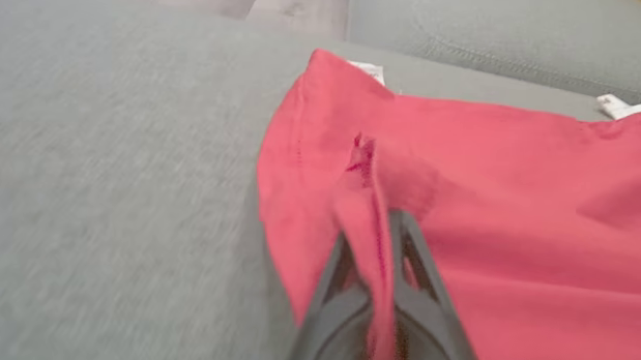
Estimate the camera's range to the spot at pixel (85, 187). about 19.3 cm
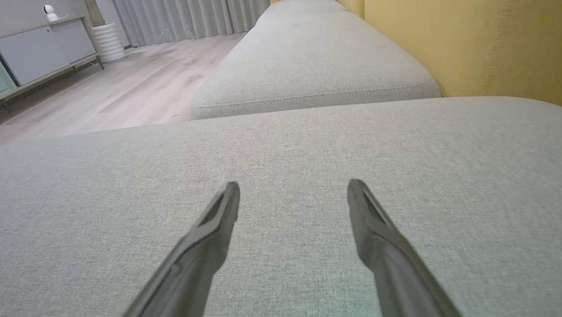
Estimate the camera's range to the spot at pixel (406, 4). about 75.1 cm
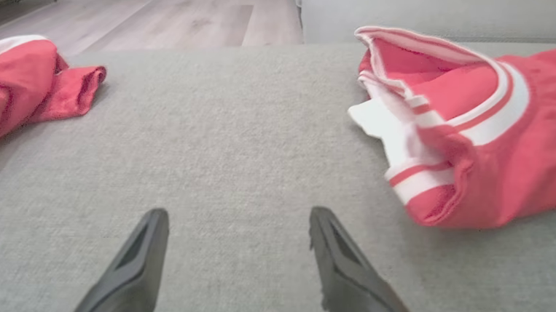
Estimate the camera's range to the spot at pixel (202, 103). about 27.9 cm
